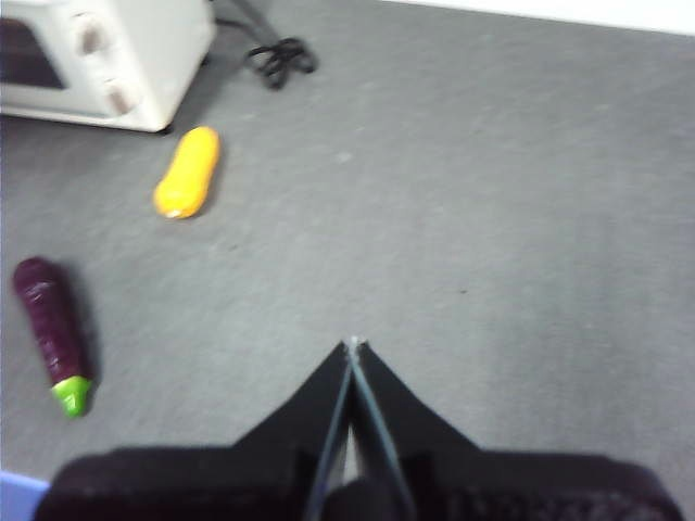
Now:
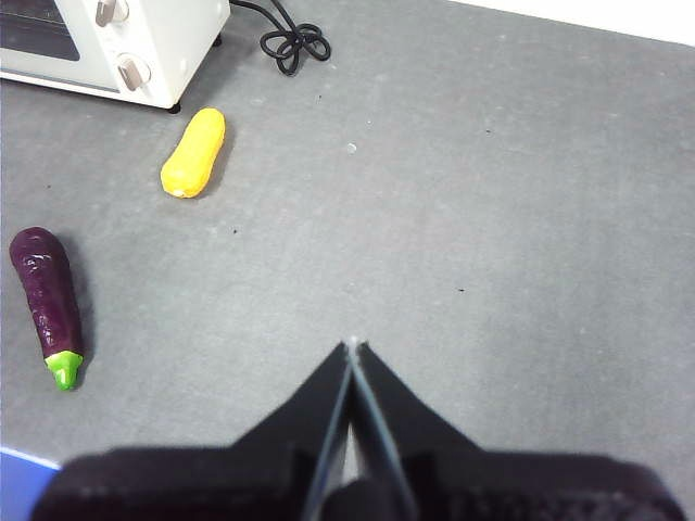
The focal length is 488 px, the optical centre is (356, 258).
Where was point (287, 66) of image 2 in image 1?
[274, 81]
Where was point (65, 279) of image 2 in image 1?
[67, 307]
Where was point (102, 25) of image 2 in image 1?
[87, 53]
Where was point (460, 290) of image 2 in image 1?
[463, 292]
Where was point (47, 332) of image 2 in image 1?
[54, 359]
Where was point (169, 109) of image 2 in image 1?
[160, 131]
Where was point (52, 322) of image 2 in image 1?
[58, 350]
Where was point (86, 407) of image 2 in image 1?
[95, 434]
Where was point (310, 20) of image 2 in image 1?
[293, 33]
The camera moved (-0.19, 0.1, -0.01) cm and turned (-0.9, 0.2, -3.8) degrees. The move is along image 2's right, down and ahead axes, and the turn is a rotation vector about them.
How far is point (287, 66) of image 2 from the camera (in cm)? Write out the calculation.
Same point in image 1: (274, 81)
Lens distortion: small
With the camera's turn undone = (274, 81) rotated by (0.9, -0.2, 3.8) degrees = (284, 67)
Parallax in x = 284 − 287 = -3 px, too small to triangulate
Estimated depth ≈ 66.6 cm
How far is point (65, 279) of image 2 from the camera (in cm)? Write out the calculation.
Same point in image 1: (67, 307)
Lens distortion: small
With the camera's turn undone = (67, 307) rotated by (0.9, -0.2, 3.8) degrees = (63, 280)
Parallax in x = 63 − 65 = -2 px, too small to triangulate
Estimated depth ≈ 45.9 cm
